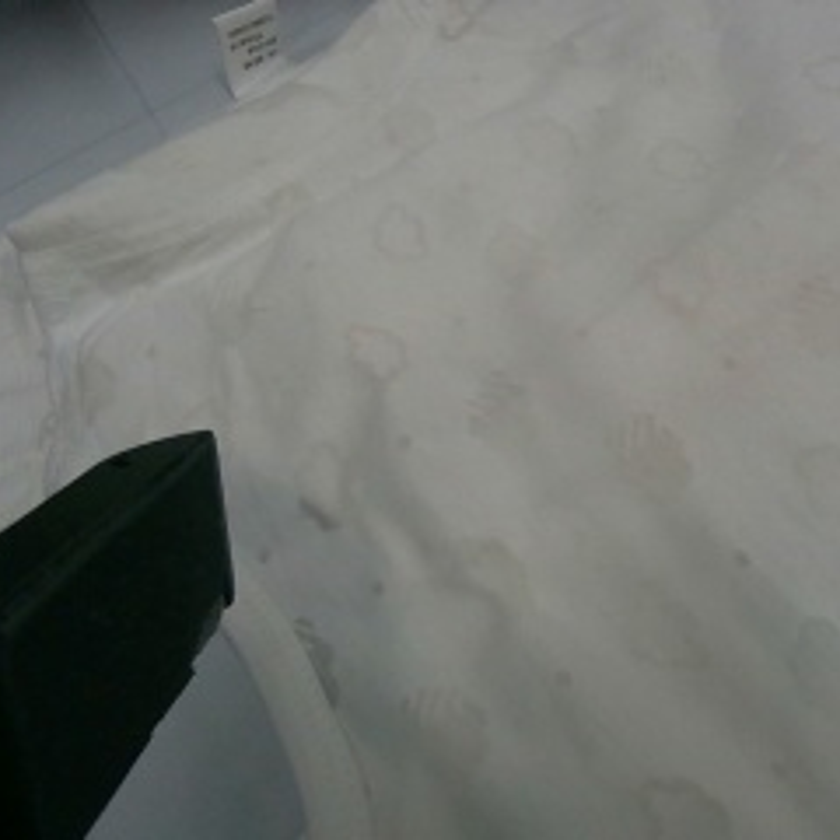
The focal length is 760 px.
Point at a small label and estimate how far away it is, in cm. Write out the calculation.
Position in the image: (253, 43)
Opposite edges: (221, 56), (283, 43)
Size in pixels = sqrt((283 - 221)**2 + (56 - 43)**2) = 63 px
Physical size ~ 2.0 cm
Distance from the camera = focal length * physical size / size in pixels = 760 * 2.0 / 63 = 24.1 cm
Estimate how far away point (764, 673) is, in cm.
14.6
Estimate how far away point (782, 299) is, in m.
0.176
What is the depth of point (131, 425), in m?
0.178
